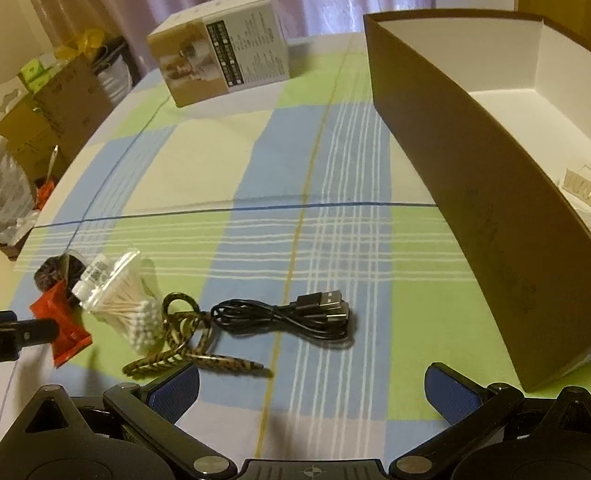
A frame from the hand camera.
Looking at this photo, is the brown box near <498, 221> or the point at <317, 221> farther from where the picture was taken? point at <317, 221>
